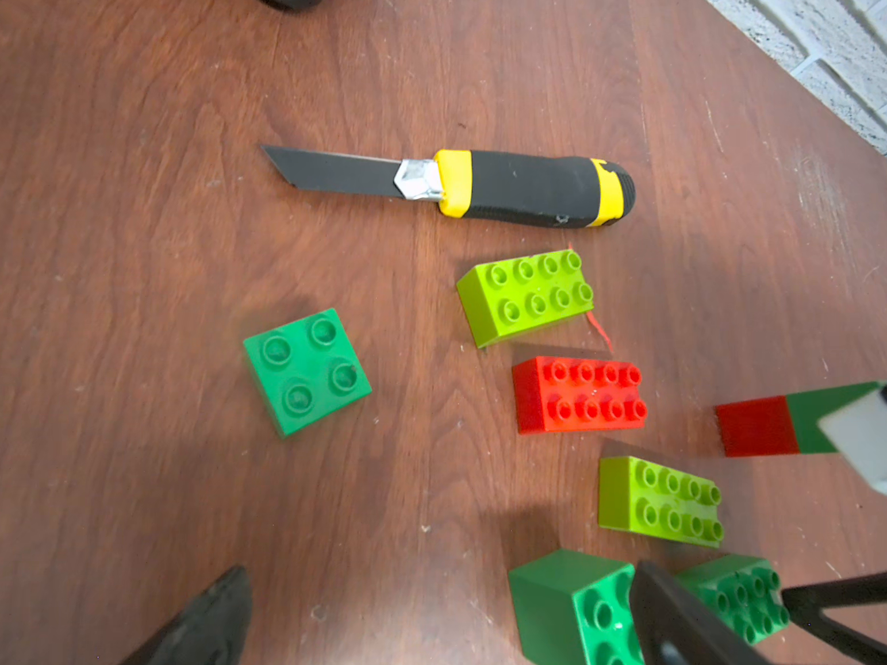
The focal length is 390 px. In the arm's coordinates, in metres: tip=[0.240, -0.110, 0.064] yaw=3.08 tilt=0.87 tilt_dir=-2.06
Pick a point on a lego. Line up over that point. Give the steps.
Lego: at (578, 394)
Going straight down, the gripper lands at: (380, 545)
Gap right in the picture: about 0.086 m
Gap up in the picture: about 0.056 m
Picture right, in the arm's axes = (cos(yaw), sin(yaw)) = (cos(3.08), sin(3.08)) = (-0.998, 0.062)
Picture up, in the arm's axes = (-sin(yaw), cos(yaw)) = (-0.062, -0.998)
Move = gap right * picture right + gap up * picture up = 0.086 * (-0.998, 0.062) + 0.056 * (-0.062, -0.998) = (-0.089, -0.051) m
Target = tip + move = (0.240, -0.110) + (-0.089, -0.051) = (0.151, -0.161) m
Distance to move = sqrt((-0.089)^2 + (-0.051)^2) = 0.103 m
Already lined up (within 0.02 m)? 0.103 >= 0.02, so no
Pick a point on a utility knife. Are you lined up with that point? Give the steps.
Utility knife: at (528, 188)
Going straight down, the gripper lands at: (380, 545)
Gap right in the picture: about 0.067 m
Gap up in the picture: about 0.155 m
Picture right, in the arm's axes = (cos(yaw), sin(yaw)) = (cos(3.08), sin(3.08)) = (-0.998, 0.062)
Picture up, in the arm's axes = (-sin(yaw), cos(yaw)) = (-0.062, -0.998)
Move = gap right * picture right + gap up * picture up = 0.067 * (-0.998, 0.062) + 0.155 * (-0.062, -0.998) = (-0.076, -0.151) m
Target = tip + move = (0.240, -0.110) + (-0.076, -0.151) = (0.164, -0.261) m
Distance to move = sqrt((-0.076)^2 + (-0.151)^2) = 0.169 m
Lined up (within 0.02 m)? 0.169 >= 0.02, so no
